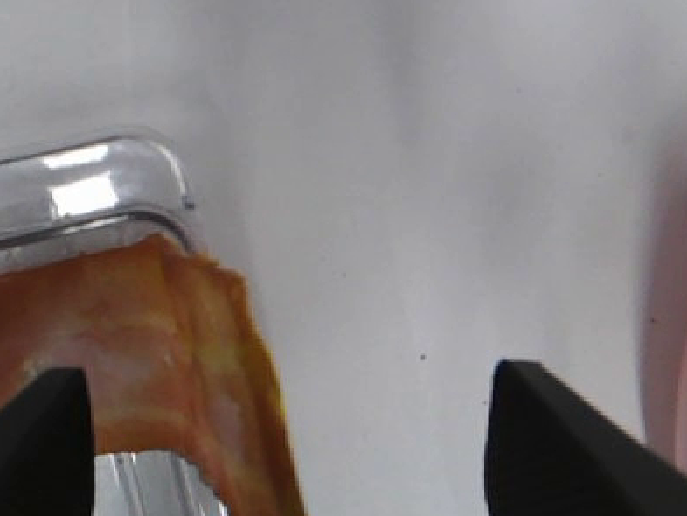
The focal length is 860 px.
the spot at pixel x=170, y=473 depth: 7.5 inches
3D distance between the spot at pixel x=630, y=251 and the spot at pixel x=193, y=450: 4.2 inches
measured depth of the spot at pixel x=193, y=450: 7.2 inches
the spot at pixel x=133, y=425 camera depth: 7.1 inches
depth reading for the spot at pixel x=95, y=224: 7.0 inches
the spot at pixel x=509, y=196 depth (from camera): 7.6 inches
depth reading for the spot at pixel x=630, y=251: 7.9 inches
